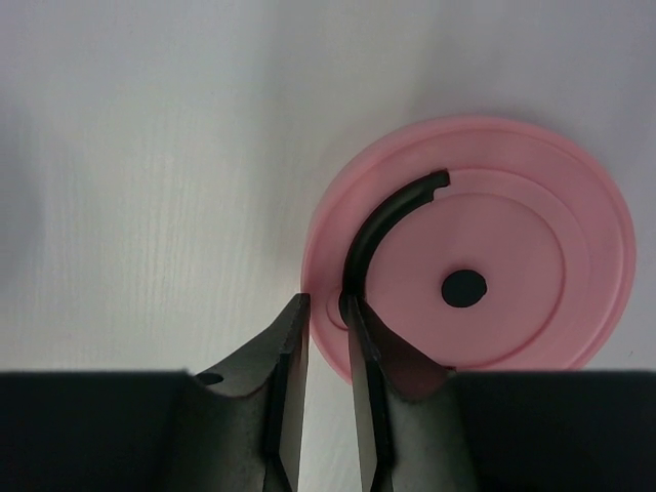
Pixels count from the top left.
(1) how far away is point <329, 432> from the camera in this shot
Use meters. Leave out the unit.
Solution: 0.201
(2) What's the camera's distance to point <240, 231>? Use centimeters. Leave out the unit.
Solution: 16.3
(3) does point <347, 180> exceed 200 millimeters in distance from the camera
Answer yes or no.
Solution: No
